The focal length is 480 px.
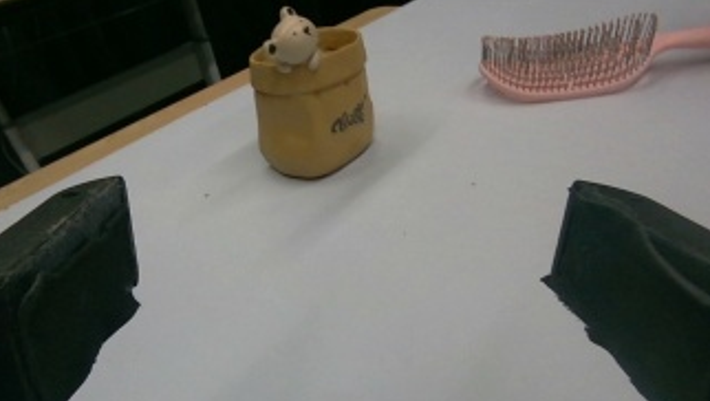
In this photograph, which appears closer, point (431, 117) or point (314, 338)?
point (314, 338)

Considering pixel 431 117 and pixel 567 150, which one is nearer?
pixel 567 150

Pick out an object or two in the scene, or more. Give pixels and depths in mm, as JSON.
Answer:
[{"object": "pot", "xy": [312, 106], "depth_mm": 298}, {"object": "brush", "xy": [572, 56], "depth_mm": 388}]

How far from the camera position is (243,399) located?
18.9 cm

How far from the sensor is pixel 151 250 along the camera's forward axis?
28.3 centimetres

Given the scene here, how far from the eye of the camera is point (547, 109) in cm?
36.8

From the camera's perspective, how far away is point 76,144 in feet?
5.354

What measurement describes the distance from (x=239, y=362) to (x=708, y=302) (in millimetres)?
179

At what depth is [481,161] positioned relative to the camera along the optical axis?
31.8 centimetres

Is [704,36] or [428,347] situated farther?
[704,36]

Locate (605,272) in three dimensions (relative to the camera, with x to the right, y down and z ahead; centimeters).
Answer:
(4.2, 1.2, 8.4)

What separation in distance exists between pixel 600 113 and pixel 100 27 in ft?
5.654

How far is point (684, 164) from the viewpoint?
28.8 centimetres

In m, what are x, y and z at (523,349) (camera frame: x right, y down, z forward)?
(0.067, 0.060, 0.196)

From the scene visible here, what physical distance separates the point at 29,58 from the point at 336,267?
166.9cm

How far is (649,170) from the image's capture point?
28.6cm

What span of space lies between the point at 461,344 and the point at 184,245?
0.565ft

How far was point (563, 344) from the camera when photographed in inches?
7.70
